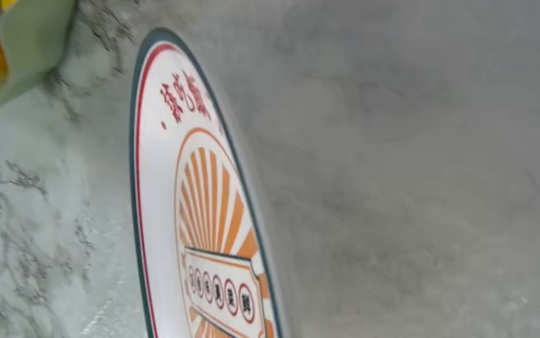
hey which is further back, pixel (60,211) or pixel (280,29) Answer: Pixel (60,211)
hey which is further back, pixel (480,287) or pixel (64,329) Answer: Pixel (64,329)
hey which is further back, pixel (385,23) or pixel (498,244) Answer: Pixel (385,23)
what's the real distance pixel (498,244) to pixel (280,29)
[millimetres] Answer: 160 mm
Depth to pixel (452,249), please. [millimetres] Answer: 182 mm
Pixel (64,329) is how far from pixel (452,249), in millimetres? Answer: 369 mm
